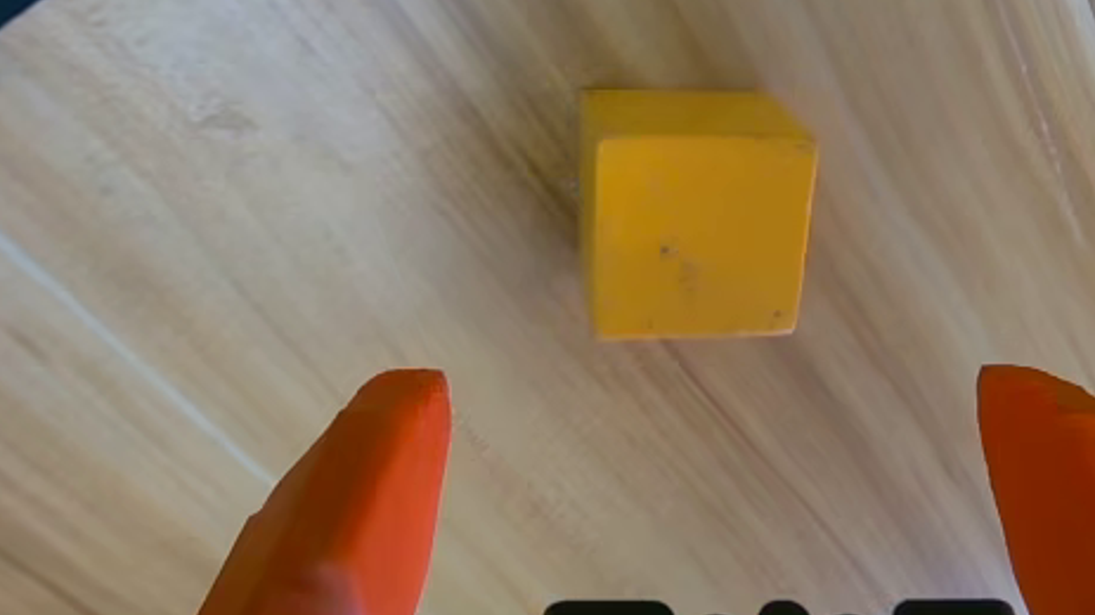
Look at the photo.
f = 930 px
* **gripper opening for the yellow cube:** 0.042 m.
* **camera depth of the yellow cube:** 0.166 m.
